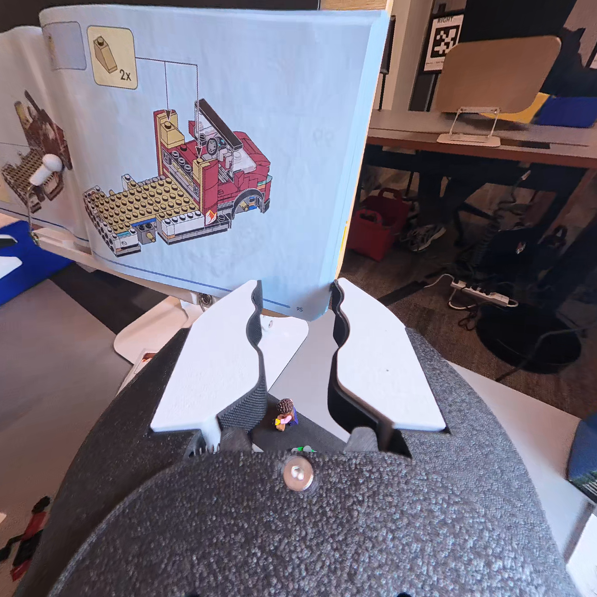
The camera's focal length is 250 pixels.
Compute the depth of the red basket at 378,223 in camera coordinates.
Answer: 154.4 cm
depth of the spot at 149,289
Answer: 41.4 cm
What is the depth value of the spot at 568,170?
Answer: 91.9 cm
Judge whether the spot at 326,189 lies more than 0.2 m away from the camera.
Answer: No
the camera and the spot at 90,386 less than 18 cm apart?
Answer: No
